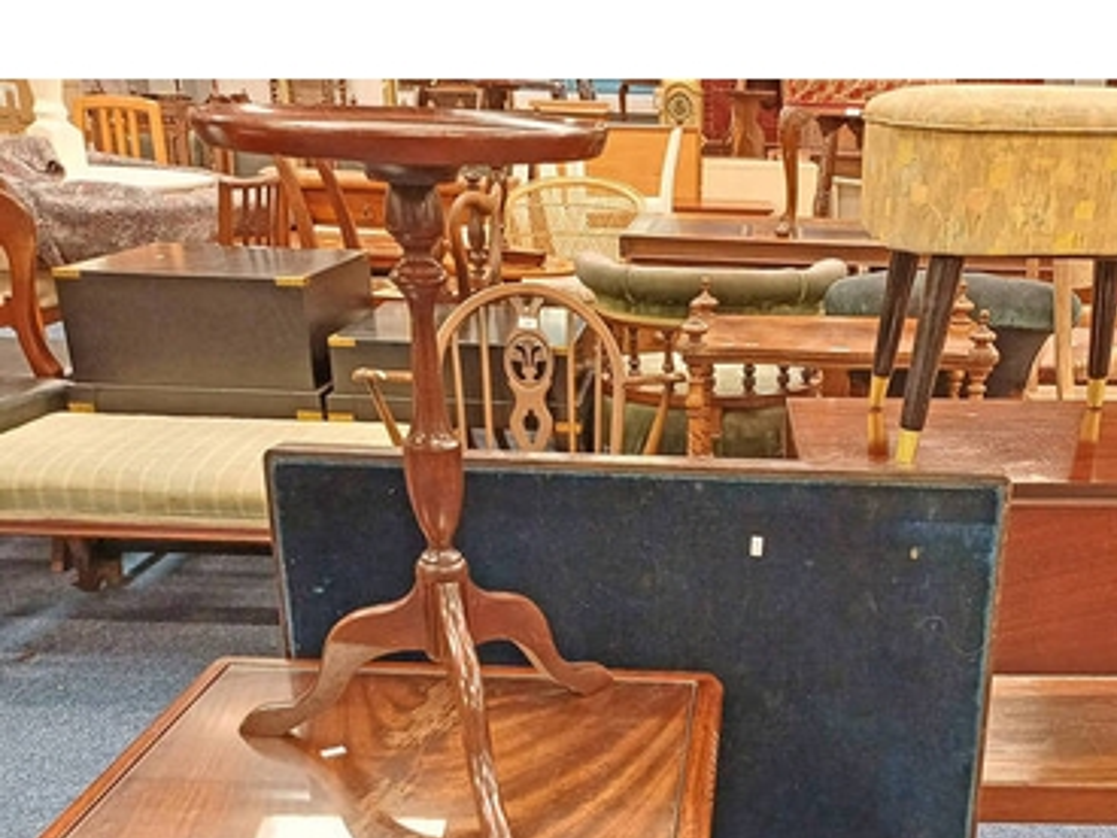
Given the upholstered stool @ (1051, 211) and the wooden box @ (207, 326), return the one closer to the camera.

upholstered stool

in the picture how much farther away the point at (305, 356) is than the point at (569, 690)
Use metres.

1.88

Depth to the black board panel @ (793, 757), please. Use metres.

2.25

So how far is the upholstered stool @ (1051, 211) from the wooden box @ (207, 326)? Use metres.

2.19

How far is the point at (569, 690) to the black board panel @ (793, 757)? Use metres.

0.30

